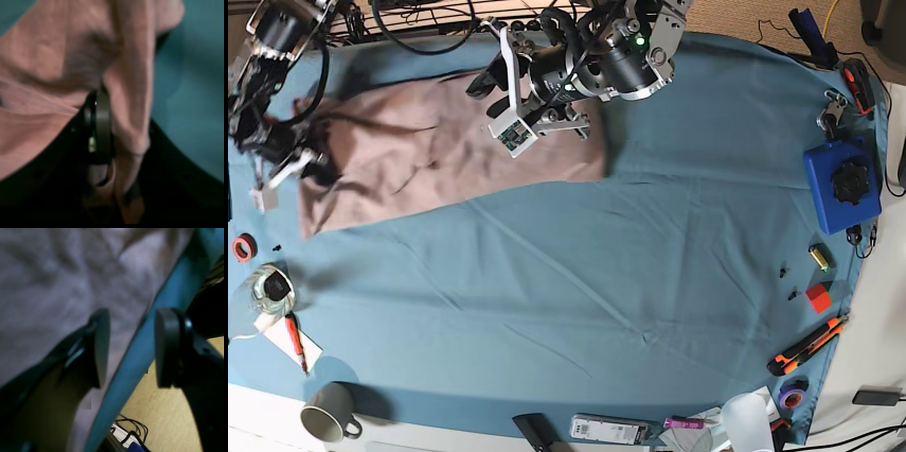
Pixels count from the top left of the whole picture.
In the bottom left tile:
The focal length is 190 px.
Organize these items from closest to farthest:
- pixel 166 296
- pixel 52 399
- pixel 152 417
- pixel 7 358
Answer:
pixel 52 399
pixel 7 358
pixel 166 296
pixel 152 417

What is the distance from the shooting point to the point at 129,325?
0.204 m

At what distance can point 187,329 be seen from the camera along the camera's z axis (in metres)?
0.084

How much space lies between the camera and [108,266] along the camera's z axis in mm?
205

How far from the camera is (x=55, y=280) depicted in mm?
186

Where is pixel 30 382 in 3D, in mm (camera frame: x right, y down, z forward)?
(-27, 14, 66)

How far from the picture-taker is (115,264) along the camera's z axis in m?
0.206

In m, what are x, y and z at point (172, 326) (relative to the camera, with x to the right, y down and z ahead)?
(0.029, -0.007, 0.087)

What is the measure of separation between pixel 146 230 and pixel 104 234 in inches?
2.03

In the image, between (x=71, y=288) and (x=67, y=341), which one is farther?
(x=71, y=288)

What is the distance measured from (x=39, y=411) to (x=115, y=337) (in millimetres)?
141

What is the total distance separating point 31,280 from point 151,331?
5.34 inches

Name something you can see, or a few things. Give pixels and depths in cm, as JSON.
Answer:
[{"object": "T-shirt", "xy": [19, 288], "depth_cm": 18.4}]

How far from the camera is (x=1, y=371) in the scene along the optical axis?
17.4 cm

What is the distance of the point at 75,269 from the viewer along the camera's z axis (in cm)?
19.2

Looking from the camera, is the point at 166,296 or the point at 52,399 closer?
the point at 52,399

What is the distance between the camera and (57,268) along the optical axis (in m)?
0.188

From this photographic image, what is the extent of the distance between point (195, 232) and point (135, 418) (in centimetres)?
94.0
